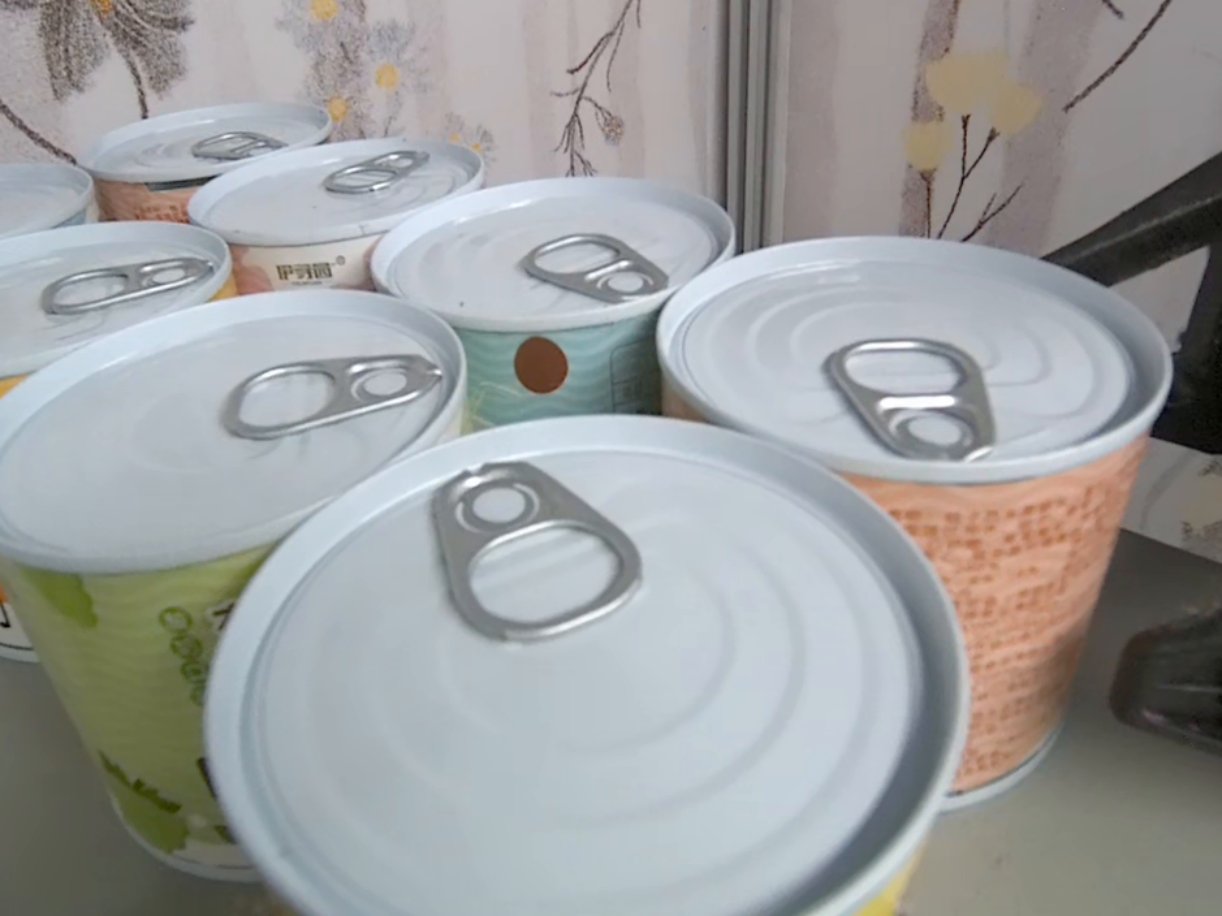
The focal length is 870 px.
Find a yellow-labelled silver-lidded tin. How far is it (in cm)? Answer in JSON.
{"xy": [577, 733], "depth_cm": 7.9}
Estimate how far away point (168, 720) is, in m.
0.119
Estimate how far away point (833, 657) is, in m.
0.085
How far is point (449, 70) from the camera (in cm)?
58.7
